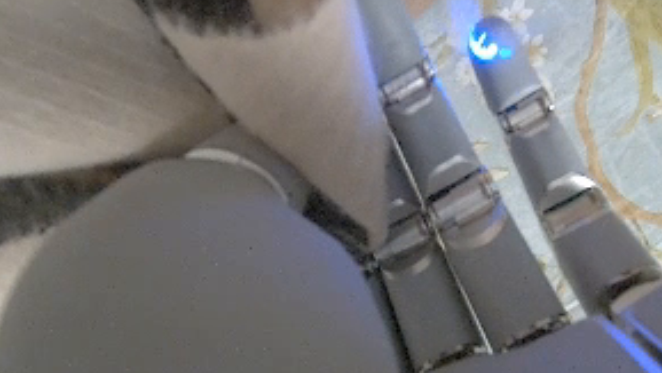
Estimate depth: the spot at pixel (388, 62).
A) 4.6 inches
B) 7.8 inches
A
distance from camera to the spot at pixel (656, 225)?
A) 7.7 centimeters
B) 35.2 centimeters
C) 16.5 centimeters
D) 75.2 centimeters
B
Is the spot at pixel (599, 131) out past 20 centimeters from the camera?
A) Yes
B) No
A
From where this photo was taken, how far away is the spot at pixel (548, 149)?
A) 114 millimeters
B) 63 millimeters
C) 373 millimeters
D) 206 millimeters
A
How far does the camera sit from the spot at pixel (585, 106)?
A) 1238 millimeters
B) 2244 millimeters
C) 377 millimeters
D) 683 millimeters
C
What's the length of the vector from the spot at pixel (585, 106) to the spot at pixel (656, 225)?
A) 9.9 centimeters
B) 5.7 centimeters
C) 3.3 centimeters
A
